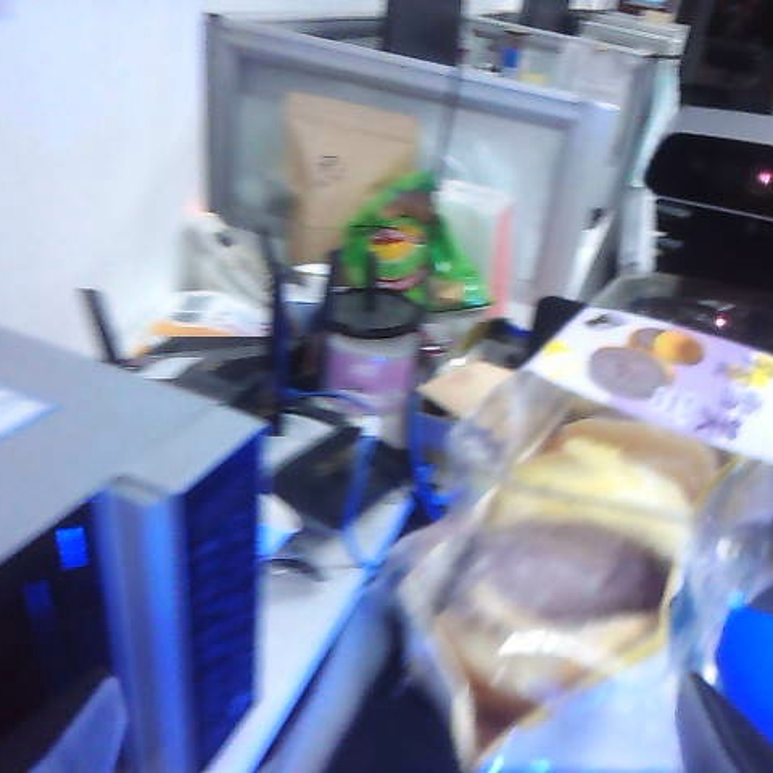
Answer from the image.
> Relative to where the hand is now, is the microwave at [100, 533] left or right?
The microwave at [100, 533] is positioned to the gripper's left.
> how far do I still have to push forward to be even with the microwave at [100, 533]
Report lengths in m.
The fingertips would come level with the microwave at [100, 533] after a forward move of 0.209 m.
